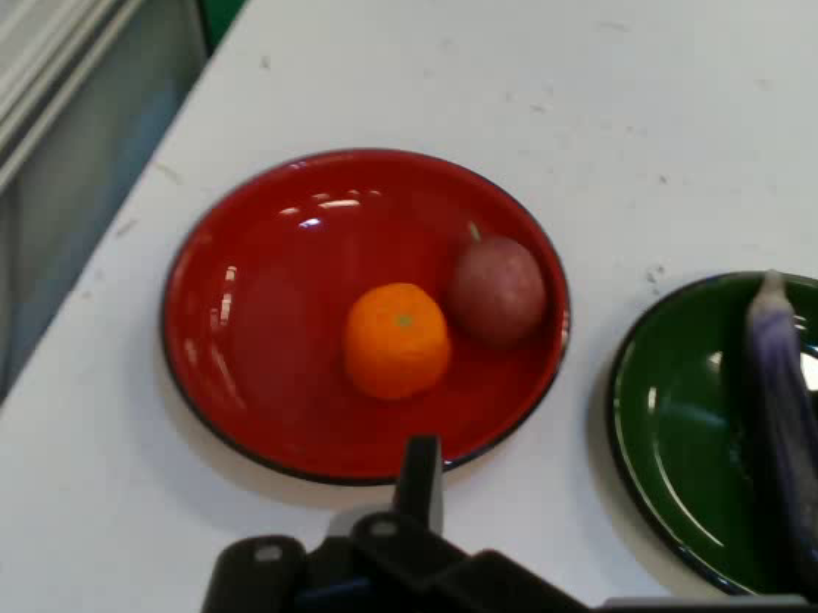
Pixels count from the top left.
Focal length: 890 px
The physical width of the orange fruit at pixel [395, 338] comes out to 62 millimetres.
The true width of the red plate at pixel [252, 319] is 239 millimetres.
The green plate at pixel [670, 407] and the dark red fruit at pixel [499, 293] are 129 millimetres apart.
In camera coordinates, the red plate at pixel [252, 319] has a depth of 561 millimetres.
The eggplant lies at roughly 514 millimetres from the camera.
